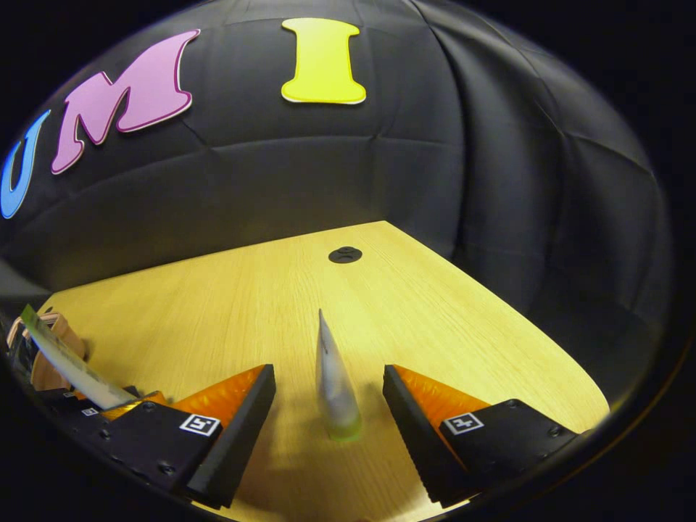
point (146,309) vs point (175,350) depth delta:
6.4 centimeters.
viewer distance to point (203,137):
28.4 centimeters.
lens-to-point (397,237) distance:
43.4 centimeters.
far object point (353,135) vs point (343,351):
Point (353,135).
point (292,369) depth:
17.8 centimeters.
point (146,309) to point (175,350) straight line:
13.8 centimeters.
